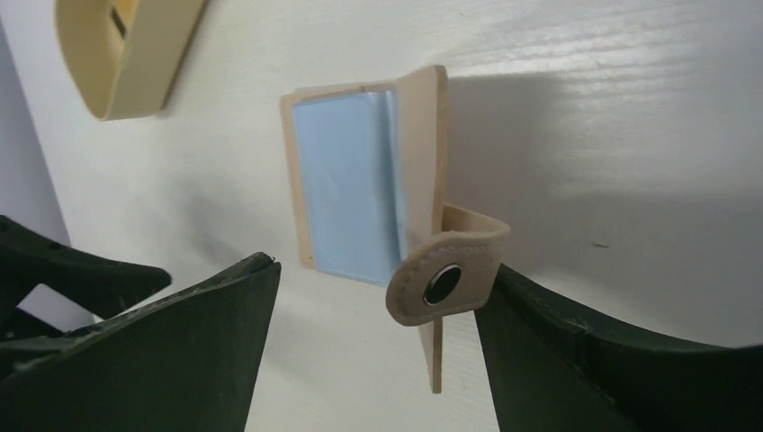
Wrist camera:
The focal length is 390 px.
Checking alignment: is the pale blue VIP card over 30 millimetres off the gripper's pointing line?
No
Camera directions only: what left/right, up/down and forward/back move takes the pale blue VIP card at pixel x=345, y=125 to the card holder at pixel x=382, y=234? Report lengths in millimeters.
right: 20, down: 58, forward: 3
